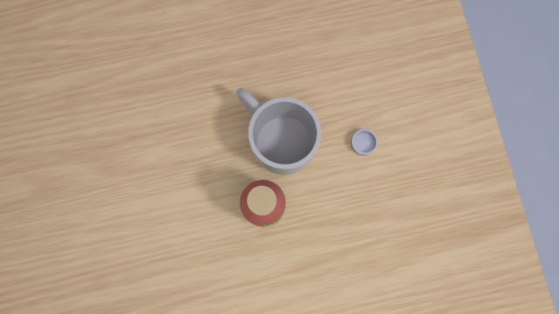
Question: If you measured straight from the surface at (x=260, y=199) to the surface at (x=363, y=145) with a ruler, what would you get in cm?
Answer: approx. 18 centimeters

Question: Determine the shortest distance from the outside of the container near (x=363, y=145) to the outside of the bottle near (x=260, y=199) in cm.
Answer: approx. 11 centimeters

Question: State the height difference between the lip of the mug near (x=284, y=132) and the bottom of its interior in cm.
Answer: approx. 6 centimeters

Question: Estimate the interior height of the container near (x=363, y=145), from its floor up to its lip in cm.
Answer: approx. 1 centimeter

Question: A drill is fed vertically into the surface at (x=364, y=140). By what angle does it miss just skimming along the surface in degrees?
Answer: approx. 90°

